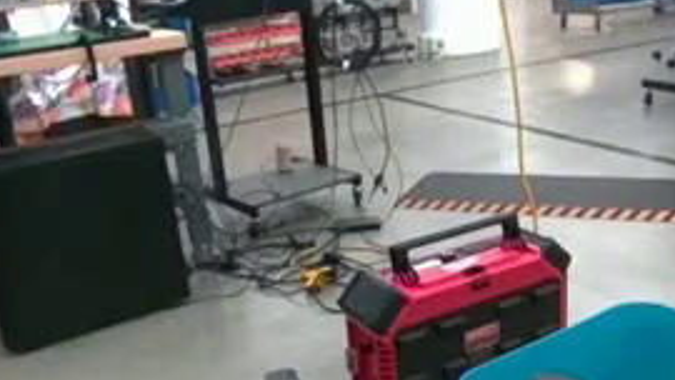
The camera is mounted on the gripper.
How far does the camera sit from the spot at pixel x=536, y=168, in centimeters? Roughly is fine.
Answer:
366 cm from the camera.
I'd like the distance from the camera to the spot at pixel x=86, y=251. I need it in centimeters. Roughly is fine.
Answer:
Its depth is about 246 cm.
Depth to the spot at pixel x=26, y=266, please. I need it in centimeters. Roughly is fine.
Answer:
I'd estimate 238 cm.
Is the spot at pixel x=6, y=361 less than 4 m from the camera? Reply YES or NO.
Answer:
YES
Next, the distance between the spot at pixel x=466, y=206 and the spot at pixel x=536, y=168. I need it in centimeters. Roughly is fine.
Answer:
Roughly 56 cm.
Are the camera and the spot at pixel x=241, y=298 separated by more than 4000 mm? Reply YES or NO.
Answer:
NO
